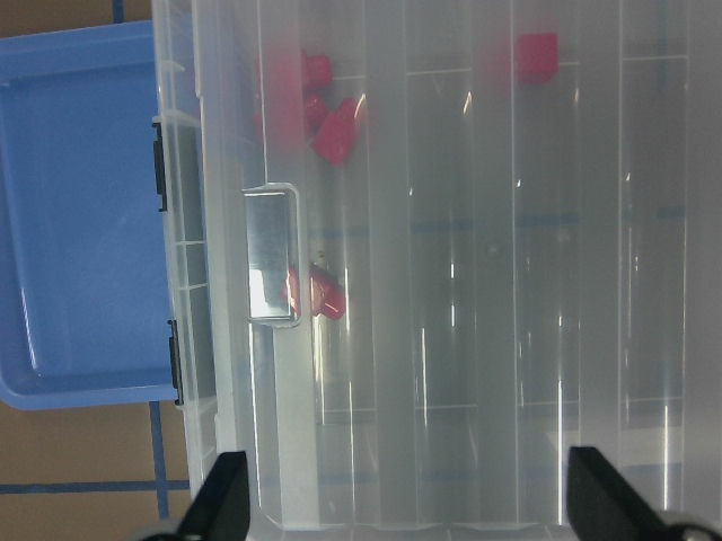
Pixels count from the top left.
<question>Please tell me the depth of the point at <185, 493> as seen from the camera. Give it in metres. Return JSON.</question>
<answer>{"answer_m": 0.505}</answer>
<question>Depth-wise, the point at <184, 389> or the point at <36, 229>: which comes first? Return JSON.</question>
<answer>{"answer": "point at <184, 389>"}</answer>
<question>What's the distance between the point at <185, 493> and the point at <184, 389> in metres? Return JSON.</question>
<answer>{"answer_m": 0.250}</answer>
